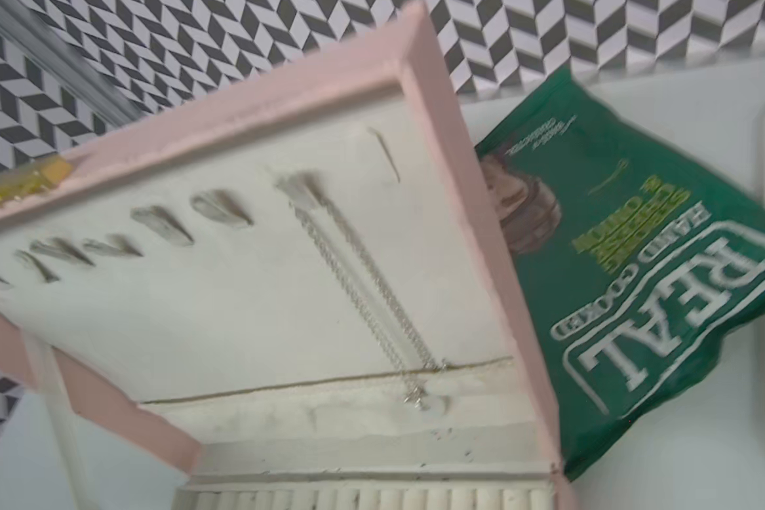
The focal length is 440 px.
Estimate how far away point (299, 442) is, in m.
0.256
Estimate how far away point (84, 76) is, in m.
0.546
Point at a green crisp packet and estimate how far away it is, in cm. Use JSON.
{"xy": [657, 271], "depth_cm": 27.2}
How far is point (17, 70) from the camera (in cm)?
51.0
